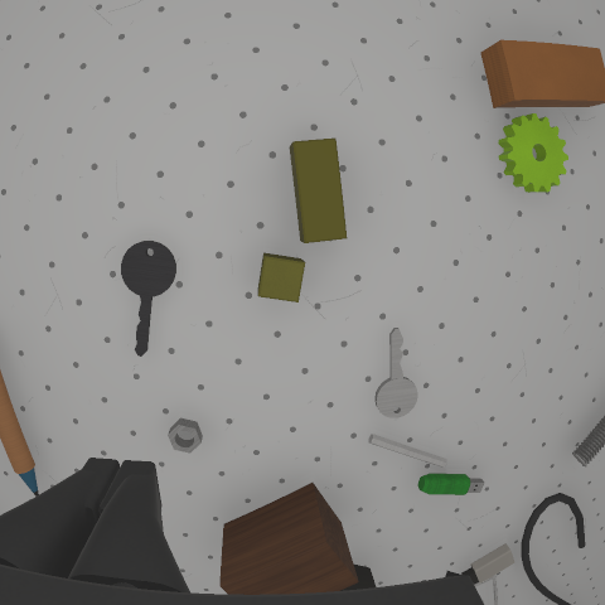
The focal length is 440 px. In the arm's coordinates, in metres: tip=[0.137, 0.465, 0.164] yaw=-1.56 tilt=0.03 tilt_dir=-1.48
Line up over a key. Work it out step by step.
Key: pixel (148, 281)
Going straight down, the gripper lands at: (186, 346)
Offset right in the picture ≈ -0.018 m
Offset up in the picture ≈ 0.034 m
Picture right, in the arm's axes = (cos(yaw), sin(yaw)) = (cos(-1.56), sin(-1.56)) = (0.011, -1.000)
Picture up, in the arm's axes = (-sin(yaw), cos(yaw)) = (1.000, 0.011)
Move = offset right × picture right + offset up × picture up = -0.018 × (0.011, -1.000) + 0.034 × (1.000, 0.011) = (0.034, 0.018) m
Goal = tip + move = (0.137, 0.465) + (0.034, 0.018) = (0.171, 0.483) m
Distance to move = √(0.034² + 0.018²) = 0.038 m
Lined up before moving (within 0.02 m)? 0.038 ≥ 0.02, so no
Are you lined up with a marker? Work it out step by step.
Marker: pixel (1, 406)
Going straight down, the gripper lands at: (186, 346)
Offset right in the picture ≈ -0.110 m
Offset up in the picture ≈ -0.033 m
Picture right, in the arm's axes = (cos(yaw), sin(yaw)) = (cos(-1.56), sin(-1.56)) = (0.011, -1.000)
Picture up, in the arm's axes = (-sin(yaw), cos(yaw)) = (1.000, 0.011)
Move = offset right × picture right + offset up × picture up = -0.110 × (0.011, -1.000) + (-0.033) × (1.000, 0.011) = (-0.034, 0.110) m
Goal = tip + move = (0.137, 0.465) + (-0.034, 0.110) = (0.103, 0.575) m
Distance to move = √((-0.034)² + 0.110²) = 0.115 m
Lined up (within 0.02 m)? 0.115 ≥ 0.02, so no
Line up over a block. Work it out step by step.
Block: pixel (281, 277)
Going straight down, the gripper lands at: (186, 346)
Offset right in the picture ≈ 0.047 m
Offset up in the picture ≈ 0.037 m
Picture right, in the arm's axes = (cos(yaw), sin(yaw)) = (cos(-1.56), sin(-1.56)) = (0.011, -1.000)
Picture up, in the arm's axes = (-sin(yaw), cos(yaw)) = (1.000, 0.011)
Move = offset right × picture right + offset up × picture up = 0.047 × (0.011, -1.000) + 0.037 × (1.000, 0.011) = (0.038, -0.047) m
Goal = tip + move = (0.137, 0.465) + (0.038, -0.047) = (0.175, 0.418) m
Distance to move = √(0.038² + (-0.047)²) = 0.060 m
Lined up before moving (within 0.02 m)? 0.060 ≥ 0.02, so no
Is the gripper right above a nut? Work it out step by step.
Nut: pixel (182, 443)
Going straight down, the gripper lands at: (186, 346)
Offset right in the picture ≈ -0.006 m
Offset up in the picture ≈ -0.055 m
Picture right, in the arm's axes = (cos(yaw), sin(yaw)) = (cos(-1.56), sin(-1.56)) = (0.011, -1.000)
Picture up, in the arm's axes = (-sin(yaw), cos(yaw)) = (1.000, 0.011)
Move = offset right × picture right + offset up × picture up = -0.006 × (0.011, -1.000) + (-0.055) × (1.000, 0.011) = (-0.055, 0.005) m
Goal = tip + move = (0.137, 0.465) + (-0.055, 0.005) = (0.082, 0.470) m
Distance to move = √((-0.055)² + 0.005²) = 0.055 m
Lined up (within 0.02 m)? 0.055 ≥ 0.02, so no
